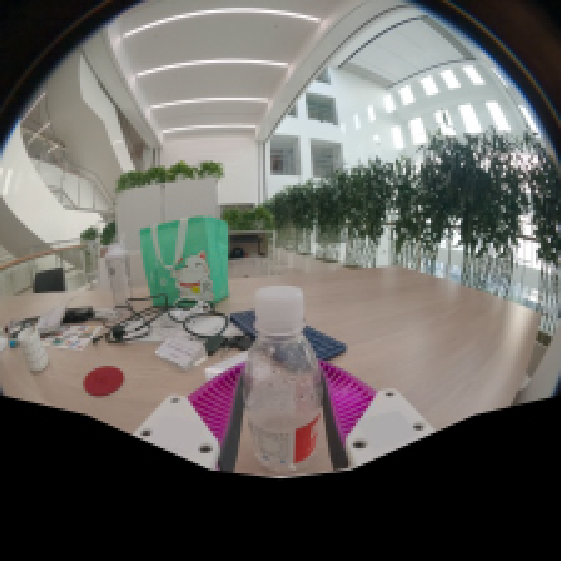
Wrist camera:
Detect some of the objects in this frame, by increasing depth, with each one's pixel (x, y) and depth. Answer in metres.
1. black cable: [113, 334], 0.363 m
2. blue keyboard: [324, 346], 0.370 m
3. small white bottle: [116, 259], 0.507 m
4. green tote bag: [186, 256], 0.562 m
5. green potted plant: [136, 179], 2.254 m
6. green potted plant: [156, 176], 2.390 m
7. green potted plant: [108, 231], 2.404 m
8. green potted plant: [366, 199], 2.407 m
9. green potted plant: [181, 171], 2.512 m
10. green potted plant: [211, 169], 2.630 m
11. green potted plant: [329, 194], 3.195 m
12. green potted plant: [299, 196], 3.978 m

